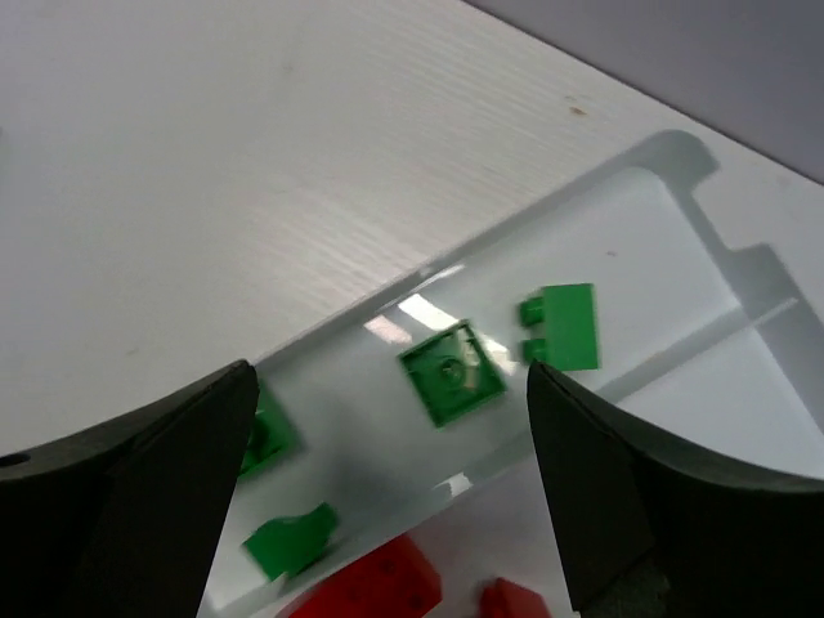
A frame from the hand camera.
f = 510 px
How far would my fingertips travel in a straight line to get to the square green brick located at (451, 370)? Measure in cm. The square green brick located at (451, 370) is located 5.1 cm from the end effector's fingertips.
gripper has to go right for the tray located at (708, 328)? yes
